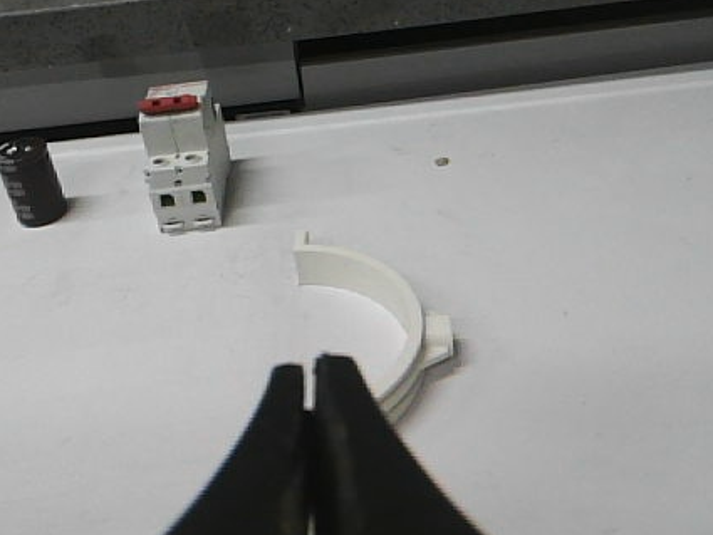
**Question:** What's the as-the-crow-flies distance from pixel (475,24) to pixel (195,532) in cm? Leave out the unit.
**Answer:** 53.4

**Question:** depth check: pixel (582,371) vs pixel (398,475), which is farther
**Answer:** pixel (582,371)

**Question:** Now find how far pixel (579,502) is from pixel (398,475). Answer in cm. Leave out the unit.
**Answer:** 23.0

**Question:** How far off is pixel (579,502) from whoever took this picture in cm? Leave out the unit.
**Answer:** 29.6

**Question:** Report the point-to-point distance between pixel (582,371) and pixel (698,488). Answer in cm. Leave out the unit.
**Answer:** 6.4

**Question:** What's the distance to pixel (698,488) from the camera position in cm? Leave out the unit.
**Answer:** 29.6

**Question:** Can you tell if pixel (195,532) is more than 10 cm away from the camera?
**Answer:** No.

